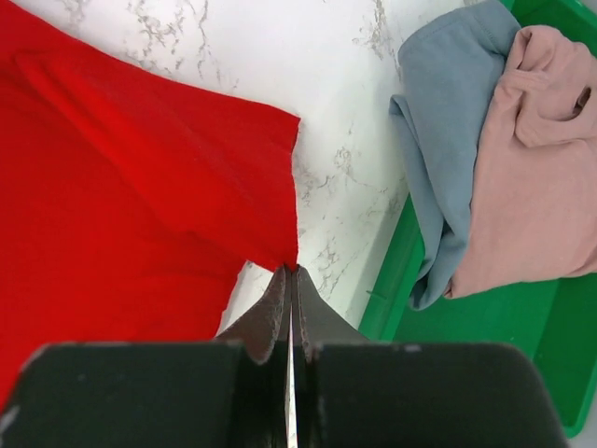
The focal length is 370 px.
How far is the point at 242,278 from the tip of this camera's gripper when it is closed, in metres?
0.167

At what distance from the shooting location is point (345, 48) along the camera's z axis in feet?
1.066

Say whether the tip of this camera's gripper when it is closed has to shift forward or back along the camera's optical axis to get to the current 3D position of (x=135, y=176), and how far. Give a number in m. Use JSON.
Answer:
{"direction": "forward", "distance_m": 0.107}

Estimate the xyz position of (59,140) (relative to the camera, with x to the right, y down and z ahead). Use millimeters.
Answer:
(-168, -60, 256)

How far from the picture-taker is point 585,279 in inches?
15.21

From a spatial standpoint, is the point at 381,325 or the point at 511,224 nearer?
the point at 381,325

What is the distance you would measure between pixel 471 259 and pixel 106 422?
0.326 m

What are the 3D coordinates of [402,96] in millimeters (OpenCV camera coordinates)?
(83, -101, 287)

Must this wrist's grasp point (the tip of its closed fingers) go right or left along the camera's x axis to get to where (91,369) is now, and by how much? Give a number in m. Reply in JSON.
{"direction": "left", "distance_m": 0.017}

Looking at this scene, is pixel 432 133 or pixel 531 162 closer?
pixel 432 133

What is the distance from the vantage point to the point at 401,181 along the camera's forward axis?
347mm

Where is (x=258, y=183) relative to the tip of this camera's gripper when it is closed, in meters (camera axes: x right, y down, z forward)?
(-0.026, -0.051, 0.119)

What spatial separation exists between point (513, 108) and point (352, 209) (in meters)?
0.148

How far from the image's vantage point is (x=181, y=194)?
0.830ft

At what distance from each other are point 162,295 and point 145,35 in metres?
0.201

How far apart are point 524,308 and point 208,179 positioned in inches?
14.44

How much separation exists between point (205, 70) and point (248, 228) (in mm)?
138

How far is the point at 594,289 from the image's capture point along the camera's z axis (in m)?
0.376

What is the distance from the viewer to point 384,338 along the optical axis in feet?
0.934

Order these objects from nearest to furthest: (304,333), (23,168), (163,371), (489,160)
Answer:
1. (163,371)
2. (304,333)
3. (23,168)
4. (489,160)

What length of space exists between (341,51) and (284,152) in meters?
0.116

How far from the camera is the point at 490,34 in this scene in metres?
0.269

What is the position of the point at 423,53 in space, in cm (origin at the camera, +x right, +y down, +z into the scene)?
(9.2, -12.4, 26.2)

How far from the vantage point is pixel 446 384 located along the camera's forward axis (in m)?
0.032

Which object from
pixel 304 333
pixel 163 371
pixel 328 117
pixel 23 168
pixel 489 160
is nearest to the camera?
pixel 163 371

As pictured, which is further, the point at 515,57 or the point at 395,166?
the point at 395,166

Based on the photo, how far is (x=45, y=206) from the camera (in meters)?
0.257
